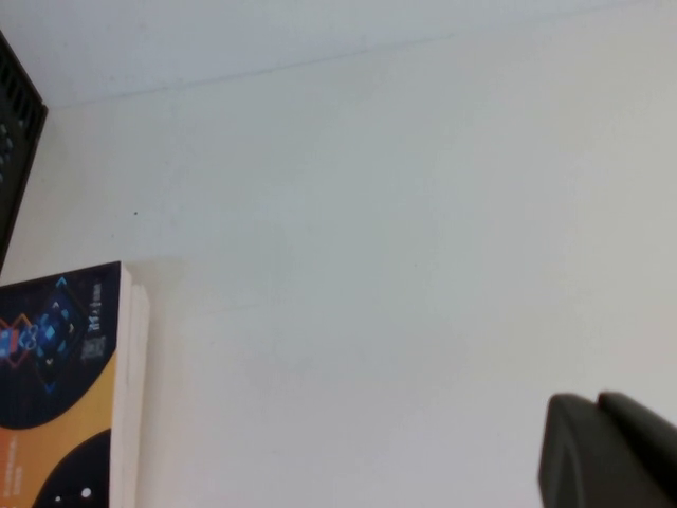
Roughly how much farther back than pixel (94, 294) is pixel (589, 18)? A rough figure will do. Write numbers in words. eighteen centimetres
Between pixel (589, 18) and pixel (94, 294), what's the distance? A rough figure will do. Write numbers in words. forty-nine centimetres
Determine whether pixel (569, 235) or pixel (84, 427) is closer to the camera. pixel (84, 427)
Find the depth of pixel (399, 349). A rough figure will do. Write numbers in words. forty-one centimetres
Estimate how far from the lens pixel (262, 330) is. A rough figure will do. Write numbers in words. forty-three centimetres
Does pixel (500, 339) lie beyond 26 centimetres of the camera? yes
